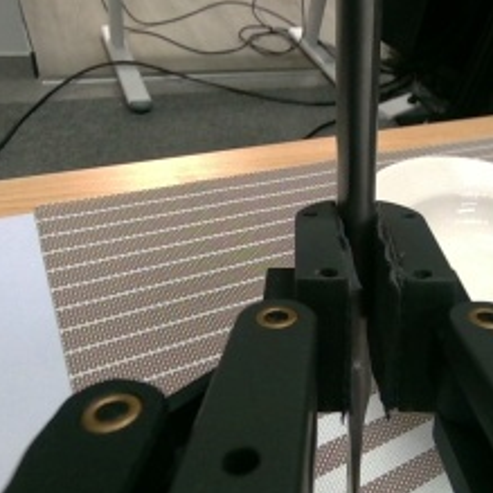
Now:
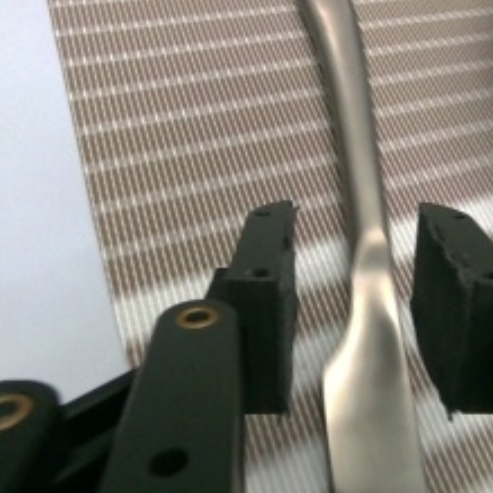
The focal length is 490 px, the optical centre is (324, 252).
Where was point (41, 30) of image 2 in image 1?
[42, 288]
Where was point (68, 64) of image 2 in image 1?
[59, 309]
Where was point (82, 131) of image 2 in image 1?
[67, 351]
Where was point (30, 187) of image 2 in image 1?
[36, 390]
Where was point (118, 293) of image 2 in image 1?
hidden
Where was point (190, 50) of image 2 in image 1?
[135, 292]
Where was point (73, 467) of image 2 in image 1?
on the gripper
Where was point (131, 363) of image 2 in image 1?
hidden
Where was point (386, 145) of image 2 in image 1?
hidden
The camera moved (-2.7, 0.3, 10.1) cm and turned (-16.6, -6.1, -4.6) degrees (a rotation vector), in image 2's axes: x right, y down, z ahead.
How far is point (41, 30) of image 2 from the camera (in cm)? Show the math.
Match in image 1: (42, 288)
Lens distortion: small
With the camera's turn undone = (42, 288) rotated by (16.6, 6.1, 4.6) degrees = (105, 126)
Parallax in y = 126 − 30 = 96 px
Pixels from centre = 126 − 252 = -126 px
Depth = (focal length × move down − pixels from centre × move ahead) / parallax = (490 × 0.3 − (-126) × 10.1) / 96 = (147 − (-1272.6)) / 96 = 1419.6 / 96 = 14.8 cm
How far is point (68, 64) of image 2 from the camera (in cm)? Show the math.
Match in image 1: (59, 309)
Lens distortion: small
With the camera's turn undone = (59, 309) rotated by (16.6, 6.1, 4.6) degrees = (122, 148)
Parallax in y = 148 − 64 = 84 px
Pixels from centre = 148 − 252 = -104 px
Depth = (focal length × move down − pixels from centre × move ahead) / parallax = (490 × 0.3 − (-104) × 10.1) / 84 = (147 − (-1050.4)) / 84 = 1197.4 / 84 = 14.3 cm
